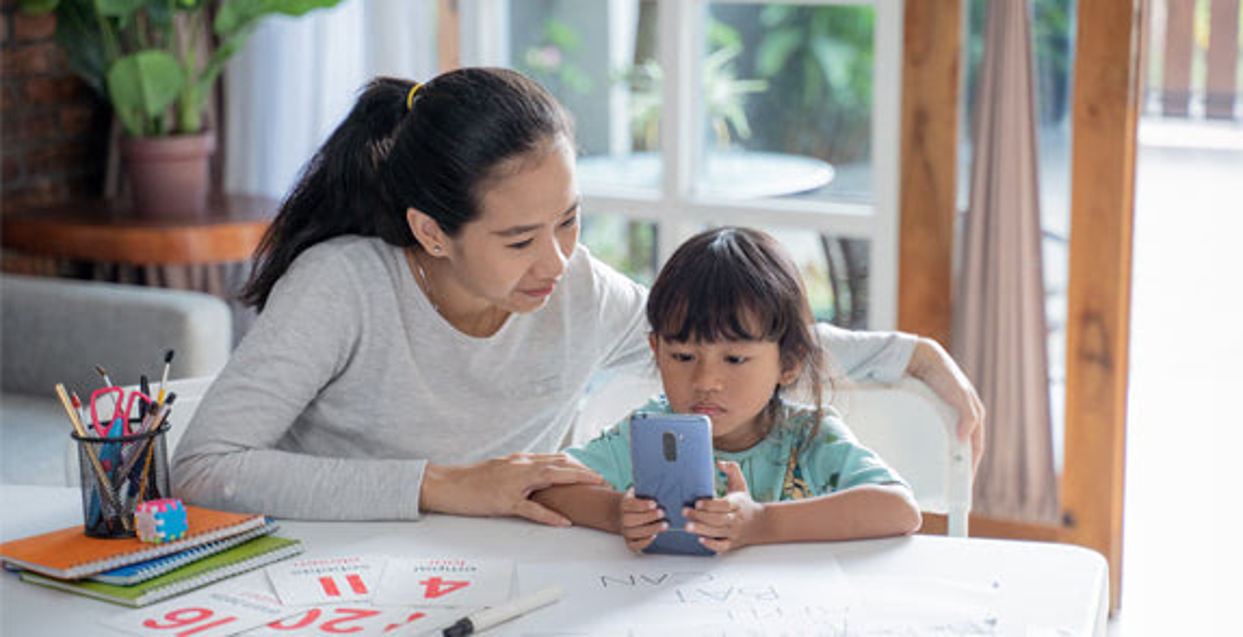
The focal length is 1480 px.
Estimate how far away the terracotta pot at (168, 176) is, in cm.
309.8
